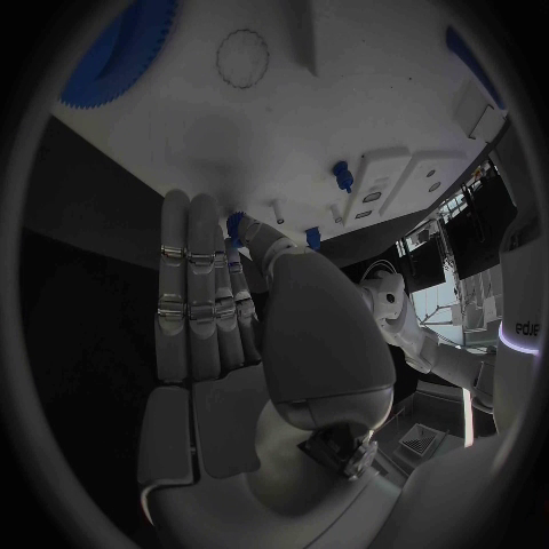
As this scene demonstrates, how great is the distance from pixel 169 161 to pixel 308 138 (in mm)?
90

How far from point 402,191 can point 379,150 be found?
88mm

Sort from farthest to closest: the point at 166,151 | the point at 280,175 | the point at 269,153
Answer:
the point at 280,175
the point at 269,153
the point at 166,151

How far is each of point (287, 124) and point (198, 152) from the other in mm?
55

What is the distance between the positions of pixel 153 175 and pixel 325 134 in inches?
4.60

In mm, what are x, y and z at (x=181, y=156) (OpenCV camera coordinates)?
(-55, -58, 74)

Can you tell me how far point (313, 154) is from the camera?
0.10 meters

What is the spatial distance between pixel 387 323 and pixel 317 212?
292 mm

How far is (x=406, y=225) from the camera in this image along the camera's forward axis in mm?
299

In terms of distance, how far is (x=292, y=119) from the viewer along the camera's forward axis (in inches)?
2.84

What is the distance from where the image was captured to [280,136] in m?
0.08

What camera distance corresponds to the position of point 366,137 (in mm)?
86

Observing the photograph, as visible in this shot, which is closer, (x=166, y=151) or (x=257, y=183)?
(x=166, y=151)

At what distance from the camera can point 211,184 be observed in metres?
0.10

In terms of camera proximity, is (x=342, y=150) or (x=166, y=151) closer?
(x=166, y=151)

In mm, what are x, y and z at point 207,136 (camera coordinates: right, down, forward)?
(-36, -62, 70)

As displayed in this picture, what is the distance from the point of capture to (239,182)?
0.11m

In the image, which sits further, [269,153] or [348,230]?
[348,230]

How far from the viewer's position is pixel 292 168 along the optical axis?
0.356 ft

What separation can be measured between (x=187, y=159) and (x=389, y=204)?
236 millimetres

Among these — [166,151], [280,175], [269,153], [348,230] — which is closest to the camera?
[166,151]

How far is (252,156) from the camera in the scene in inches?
3.58

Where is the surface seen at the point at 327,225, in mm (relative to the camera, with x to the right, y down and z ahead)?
(85, -57, 214)
